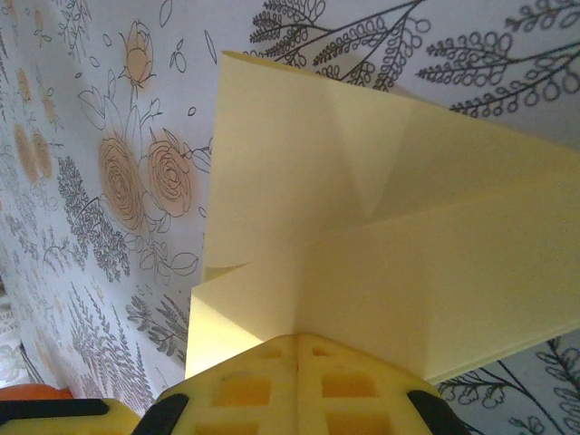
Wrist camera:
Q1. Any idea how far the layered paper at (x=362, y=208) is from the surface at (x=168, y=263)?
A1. I get 0.093 metres.

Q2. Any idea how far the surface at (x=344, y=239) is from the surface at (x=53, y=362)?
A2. I get 0.461 metres.

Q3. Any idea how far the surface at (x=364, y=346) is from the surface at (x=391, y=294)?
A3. I get 0.015 metres.

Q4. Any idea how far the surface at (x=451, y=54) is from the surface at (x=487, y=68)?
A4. I get 0.006 metres.

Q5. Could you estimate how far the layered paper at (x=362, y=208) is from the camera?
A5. That's 0.068 metres.

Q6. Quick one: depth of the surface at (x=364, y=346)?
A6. 0.075 metres.

